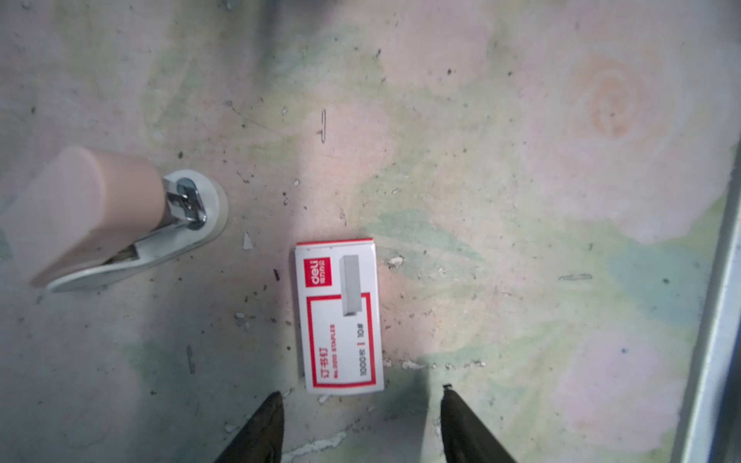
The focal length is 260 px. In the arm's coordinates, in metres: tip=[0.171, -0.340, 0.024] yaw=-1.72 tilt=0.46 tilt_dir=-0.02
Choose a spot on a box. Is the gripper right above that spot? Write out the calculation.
Box: pixel (335, 266)
Going straight down, the gripper lands at: (359, 391)
Offset right in the picture ≈ -0.009 m
Offset up in the picture ≈ 0.046 m
Picture right, in the arm's axes = (cos(yaw), sin(yaw)) = (cos(-1.72), sin(-1.72)) = (-0.149, -0.989)
Picture up, in the arm's axes = (-sin(yaw), cos(yaw)) = (0.989, -0.149)
Move = offset right · picture right + offset up · picture up = -0.009 · (-0.149, -0.989) + 0.046 · (0.989, -0.149) = (0.047, 0.002) m
New position = tip + move = (0.171, -0.340) + (0.047, 0.002) = (0.218, -0.338) m
Distance to move = √(0.047² + 0.002²) = 0.047 m
Lined up (within 0.02 m)? 0.047 ≥ 0.02, so no
